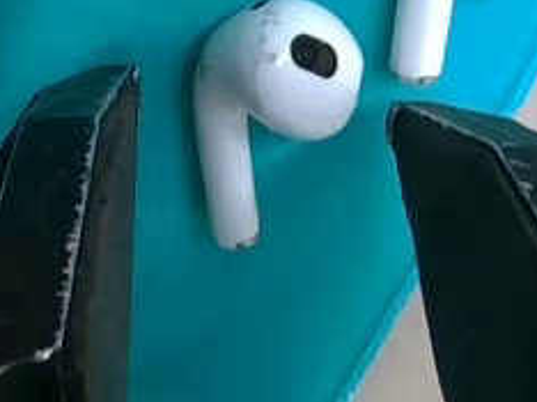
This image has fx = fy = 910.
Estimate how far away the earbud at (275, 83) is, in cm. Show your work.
Actual span ≈ 2.3 cm
Edge pixels: (202, 178), (330, 14)
Apparent span = √((330 - 202)² + (178 - 14)²) = 208 px
Depth = focal length × actual span / apparent span = 910 × 2.3 / 208 = 10.1 cm
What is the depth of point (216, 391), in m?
0.113
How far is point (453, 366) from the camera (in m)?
0.091
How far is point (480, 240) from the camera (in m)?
0.084
